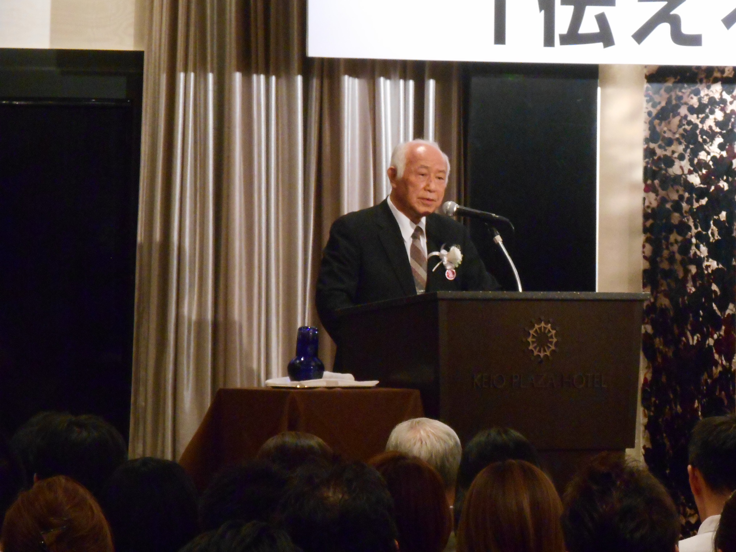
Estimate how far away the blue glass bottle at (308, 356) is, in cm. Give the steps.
Edge pixels: (305, 326), (305, 380)
Actual span ≈ 16.3 cm
Span in pixels = 380 − 326 = 54 px
Focal length ≈ 4890 px
Depth = focal length × actual span ÷ span in pixels = 4890 × 16.3 ÷ 54 = 1476.1 cm
